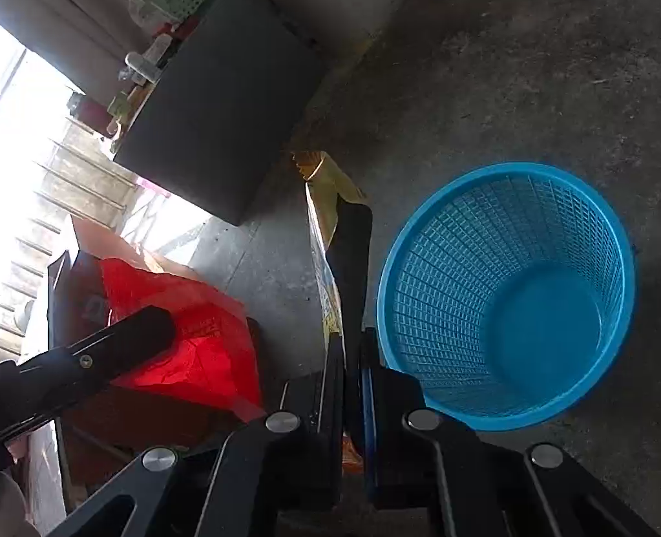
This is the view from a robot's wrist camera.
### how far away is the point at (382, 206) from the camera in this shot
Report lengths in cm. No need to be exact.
75 centimeters

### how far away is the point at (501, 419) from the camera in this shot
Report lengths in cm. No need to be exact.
28 centimeters

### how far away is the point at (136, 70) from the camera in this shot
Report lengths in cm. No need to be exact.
88 centimeters

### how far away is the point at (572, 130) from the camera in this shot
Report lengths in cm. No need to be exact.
53 centimeters

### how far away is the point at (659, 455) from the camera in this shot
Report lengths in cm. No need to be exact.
31 centimeters

